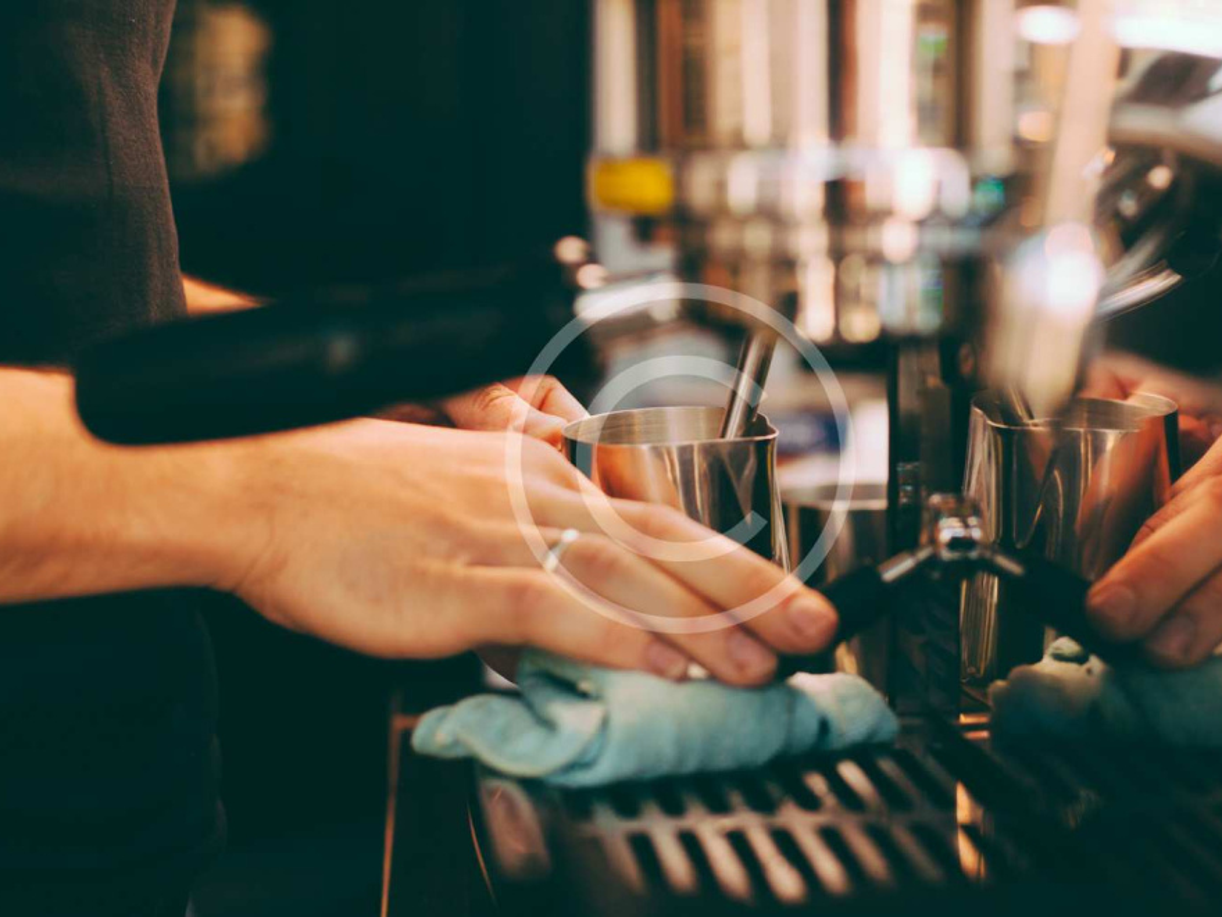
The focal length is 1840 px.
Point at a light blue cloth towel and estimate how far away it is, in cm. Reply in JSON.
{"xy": [650, 720], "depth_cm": 54.4}
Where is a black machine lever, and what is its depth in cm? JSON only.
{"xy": [317, 356], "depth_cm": 46.0}
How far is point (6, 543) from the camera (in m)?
0.572
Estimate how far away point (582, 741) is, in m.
0.540
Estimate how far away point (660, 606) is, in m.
0.565
